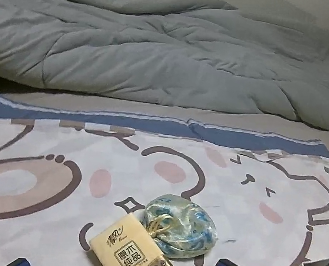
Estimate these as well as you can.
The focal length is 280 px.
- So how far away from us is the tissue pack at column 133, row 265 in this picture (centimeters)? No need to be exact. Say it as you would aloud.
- Twenty-three centimetres.
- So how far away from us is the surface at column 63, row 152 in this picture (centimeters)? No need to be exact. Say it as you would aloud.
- Thirty-seven centimetres.
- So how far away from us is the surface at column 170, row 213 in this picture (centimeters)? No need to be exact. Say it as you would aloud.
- Thirty-one centimetres.
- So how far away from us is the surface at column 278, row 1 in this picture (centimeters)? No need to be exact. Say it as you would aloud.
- One hundred thirteen centimetres.
